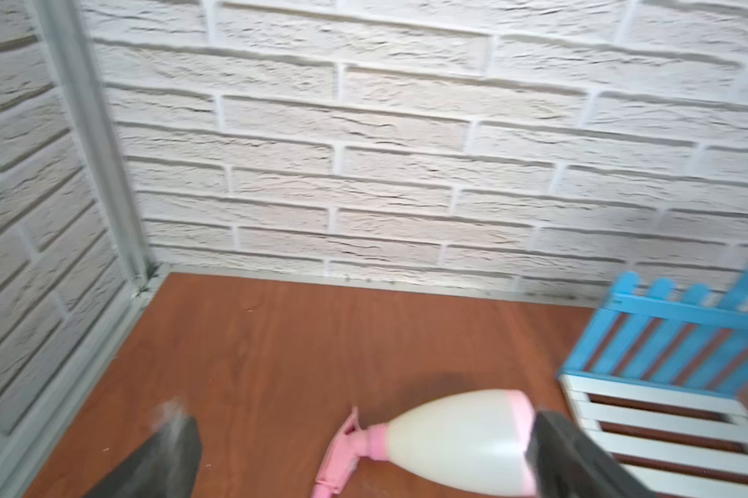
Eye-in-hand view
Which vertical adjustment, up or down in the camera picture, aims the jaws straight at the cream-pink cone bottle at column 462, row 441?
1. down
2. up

1

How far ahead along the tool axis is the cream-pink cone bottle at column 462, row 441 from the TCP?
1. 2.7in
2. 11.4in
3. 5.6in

3

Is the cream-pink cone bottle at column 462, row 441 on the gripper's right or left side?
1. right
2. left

1

